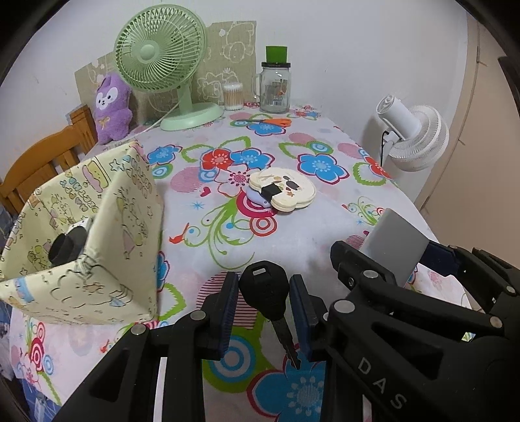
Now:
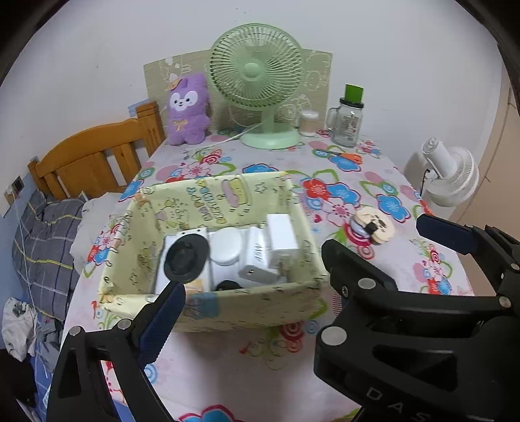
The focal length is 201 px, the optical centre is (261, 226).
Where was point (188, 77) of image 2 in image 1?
[111, 75]
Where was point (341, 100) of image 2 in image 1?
[263, 63]
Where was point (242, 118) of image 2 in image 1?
[166, 105]
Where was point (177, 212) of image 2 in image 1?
[61, 207]
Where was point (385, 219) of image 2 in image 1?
[301, 180]
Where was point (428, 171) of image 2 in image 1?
[387, 133]
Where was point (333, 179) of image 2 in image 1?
[244, 145]
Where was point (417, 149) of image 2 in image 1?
[373, 112]
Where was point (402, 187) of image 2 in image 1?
[341, 145]
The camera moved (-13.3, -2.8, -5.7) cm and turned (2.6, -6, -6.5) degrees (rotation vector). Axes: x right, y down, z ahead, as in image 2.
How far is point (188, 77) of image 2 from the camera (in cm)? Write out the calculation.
In image 1: (111, 75)
Lens distortion: too large to triangulate
Estimated depth ≈ 45.0 cm
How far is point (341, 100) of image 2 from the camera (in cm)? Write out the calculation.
In image 1: (263, 63)
Lens distortion: too large to triangulate
Estimated depth ≈ 43.7 cm
